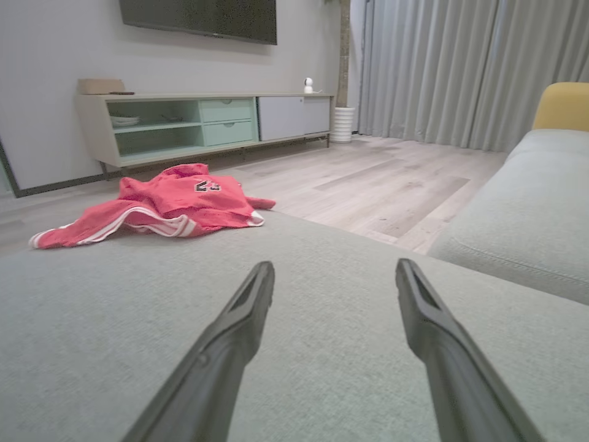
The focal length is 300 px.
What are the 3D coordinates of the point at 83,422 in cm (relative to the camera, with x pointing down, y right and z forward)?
(12.4, -13.1, 18.7)

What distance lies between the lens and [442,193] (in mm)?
1752

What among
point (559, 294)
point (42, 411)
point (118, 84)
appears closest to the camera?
point (42, 411)

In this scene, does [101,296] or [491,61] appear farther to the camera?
[491,61]

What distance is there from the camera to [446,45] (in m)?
3.119

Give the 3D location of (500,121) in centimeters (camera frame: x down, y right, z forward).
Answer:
(-104.2, 212.4, 296.0)

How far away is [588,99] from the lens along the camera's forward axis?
184.2 centimetres

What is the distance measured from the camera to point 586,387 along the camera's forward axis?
0.548ft

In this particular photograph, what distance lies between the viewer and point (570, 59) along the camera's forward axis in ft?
8.099

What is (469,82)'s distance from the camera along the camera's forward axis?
10.069 feet

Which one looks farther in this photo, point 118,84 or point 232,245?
point 118,84

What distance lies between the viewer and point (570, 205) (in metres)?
0.525

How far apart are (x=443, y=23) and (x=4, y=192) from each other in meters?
3.927

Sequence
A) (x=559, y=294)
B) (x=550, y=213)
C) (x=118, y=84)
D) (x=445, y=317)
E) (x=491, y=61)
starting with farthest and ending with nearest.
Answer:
(x=491, y=61) > (x=118, y=84) > (x=550, y=213) > (x=559, y=294) > (x=445, y=317)

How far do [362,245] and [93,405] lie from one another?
30.9 centimetres

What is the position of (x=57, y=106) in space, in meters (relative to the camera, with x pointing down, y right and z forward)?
(-0.633, -1.312, 1.844)

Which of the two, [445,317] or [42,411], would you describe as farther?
[42,411]

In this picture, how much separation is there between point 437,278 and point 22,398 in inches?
14.10

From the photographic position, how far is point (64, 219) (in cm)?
150.6

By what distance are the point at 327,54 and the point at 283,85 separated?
28.42 inches

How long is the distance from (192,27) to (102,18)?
1.704 ft

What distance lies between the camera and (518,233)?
1.500 ft

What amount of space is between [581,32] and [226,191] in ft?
11.740
